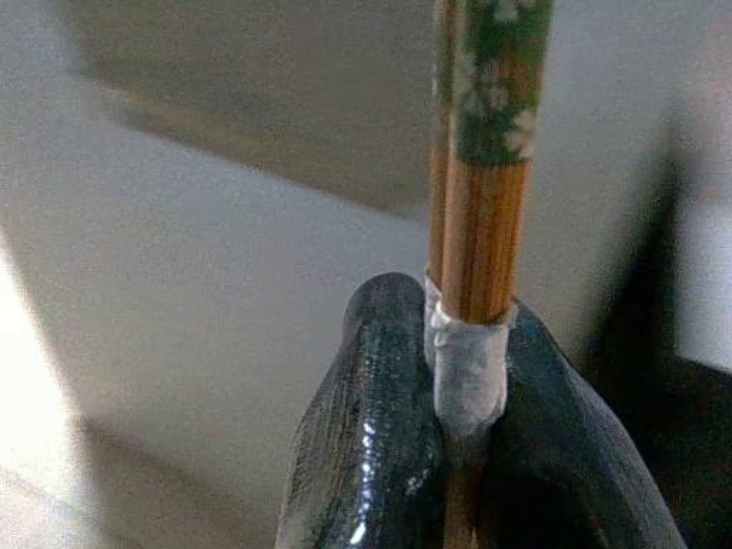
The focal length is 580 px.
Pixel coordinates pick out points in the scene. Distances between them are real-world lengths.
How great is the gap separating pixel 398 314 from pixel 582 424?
0.086 ft

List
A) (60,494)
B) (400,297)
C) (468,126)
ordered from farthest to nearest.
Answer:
(60,494) → (400,297) → (468,126)

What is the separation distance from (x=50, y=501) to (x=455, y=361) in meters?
1.038

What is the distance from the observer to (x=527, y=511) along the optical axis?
61mm

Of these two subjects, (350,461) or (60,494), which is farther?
(60,494)

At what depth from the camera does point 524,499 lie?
61 millimetres

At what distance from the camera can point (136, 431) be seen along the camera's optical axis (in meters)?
0.999

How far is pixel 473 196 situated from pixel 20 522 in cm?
105.7

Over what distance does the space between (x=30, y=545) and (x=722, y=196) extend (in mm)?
994

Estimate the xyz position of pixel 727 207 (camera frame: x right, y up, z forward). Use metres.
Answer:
(0.182, 0.034, 0.280)

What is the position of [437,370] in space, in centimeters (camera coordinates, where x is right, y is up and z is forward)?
(0.8, -1.1, 6.5)

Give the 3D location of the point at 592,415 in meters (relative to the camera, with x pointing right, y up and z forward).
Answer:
(0.026, -0.016, 0.065)

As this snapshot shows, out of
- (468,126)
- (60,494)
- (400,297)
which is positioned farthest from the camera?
(60,494)

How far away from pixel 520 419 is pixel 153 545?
95.9cm

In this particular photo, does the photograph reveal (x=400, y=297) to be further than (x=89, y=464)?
No

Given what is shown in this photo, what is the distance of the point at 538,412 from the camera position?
0.211 ft

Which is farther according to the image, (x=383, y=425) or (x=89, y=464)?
(x=89, y=464)

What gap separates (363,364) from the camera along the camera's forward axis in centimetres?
6.8

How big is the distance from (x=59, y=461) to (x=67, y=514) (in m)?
0.091

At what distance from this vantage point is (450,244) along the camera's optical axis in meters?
0.059

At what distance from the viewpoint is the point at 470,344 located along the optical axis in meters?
0.062

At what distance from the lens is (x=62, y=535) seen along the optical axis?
2.894 ft

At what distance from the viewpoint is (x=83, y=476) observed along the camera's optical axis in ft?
3.070
